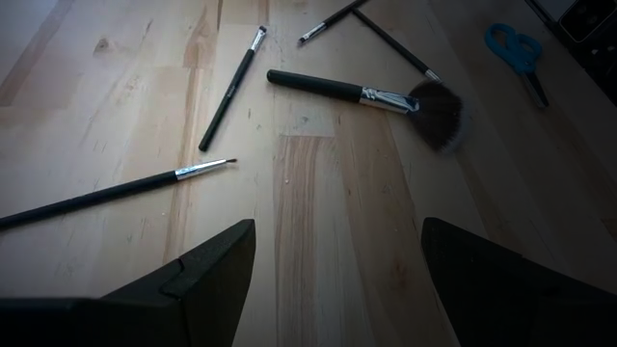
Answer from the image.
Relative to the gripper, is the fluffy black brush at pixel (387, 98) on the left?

nope

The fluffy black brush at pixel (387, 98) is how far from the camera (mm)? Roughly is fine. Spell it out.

two hundred twenty-six millimetres

